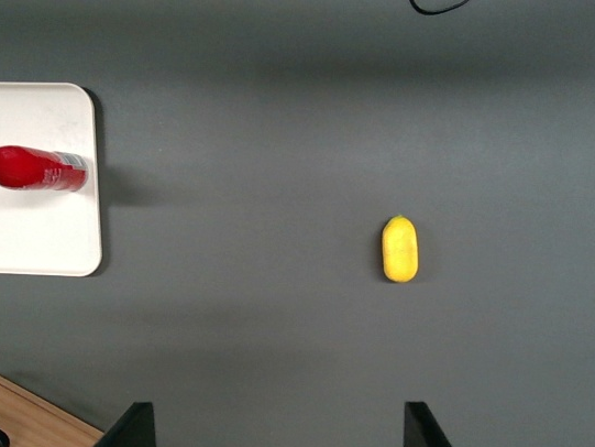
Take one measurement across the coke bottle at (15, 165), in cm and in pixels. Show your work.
Real size ≈ 4.8 cm
Endpoints: (15, 188), (16, 145)
Size in pixels = √((16 − 15)² + (188 − 145)²) = 43 px
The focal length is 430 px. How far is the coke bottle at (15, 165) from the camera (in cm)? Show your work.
Distance = focal length × real size ÷ size in pixels = 430 × 4.8 ÷ 43 = 48.0 cm
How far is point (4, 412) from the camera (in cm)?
59.5
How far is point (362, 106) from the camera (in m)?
0.560
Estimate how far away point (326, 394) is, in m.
0.631
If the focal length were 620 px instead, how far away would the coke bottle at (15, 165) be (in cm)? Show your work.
Distance = focal length × real size ÷ size in pixels = 620 × 4.8 ÷ 43 = 69.2 cm
